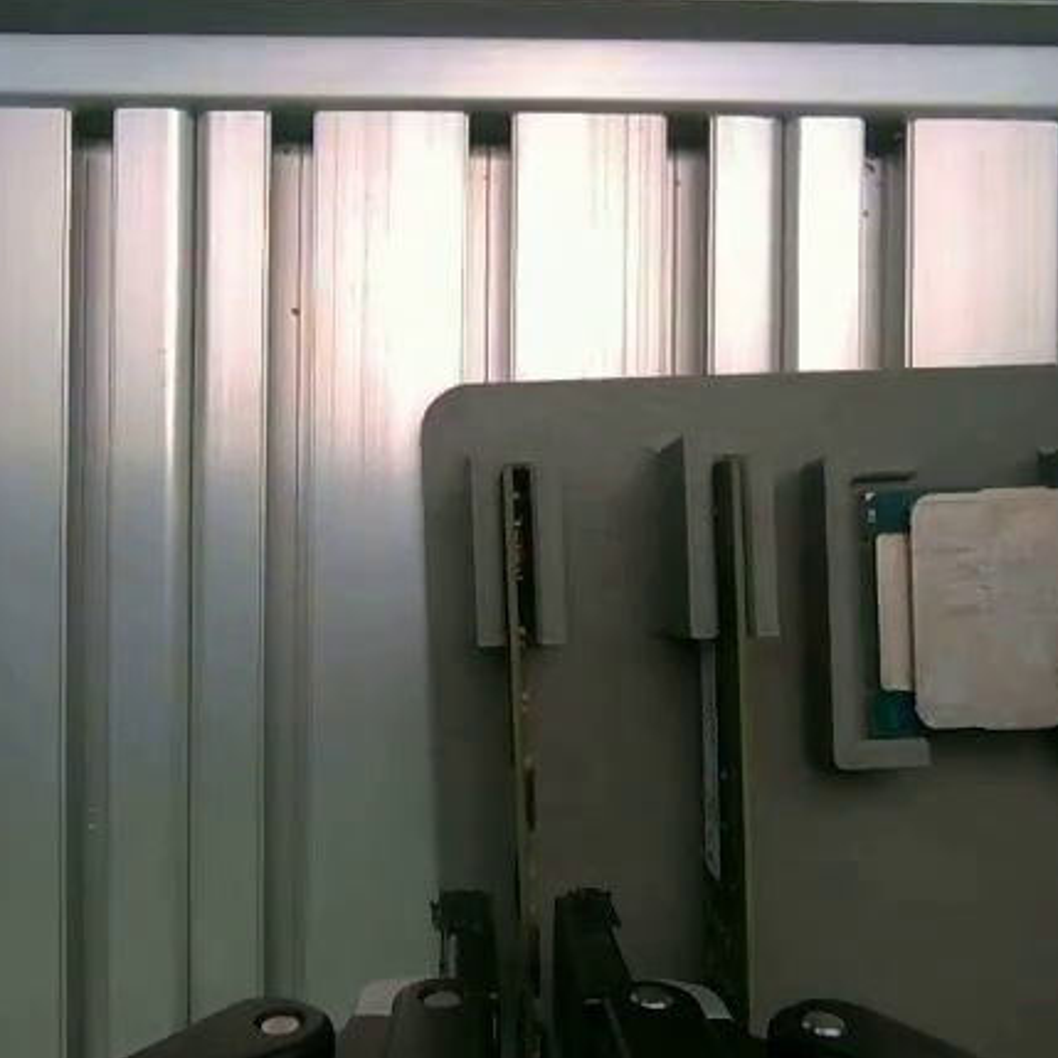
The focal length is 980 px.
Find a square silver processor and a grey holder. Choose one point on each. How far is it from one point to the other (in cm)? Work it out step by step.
Square silver processor: pixel (1017, 610), depth ≈ 17.4 cm
Grey holder: pixel (625, 736), depth ≈ 18.7 cm
Gap in the image plane ≈ 7.3 cm
Depth gap = 18.7 - 17.4 = 1.3 cm
Total distance = sqrt(gap in the image plane^2 + depth gap^2) = sqrt(7.3^2 + 1.3^2) = 7.4 cm
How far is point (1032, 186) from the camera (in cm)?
19.5
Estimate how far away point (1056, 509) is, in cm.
17.3
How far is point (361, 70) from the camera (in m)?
0.196
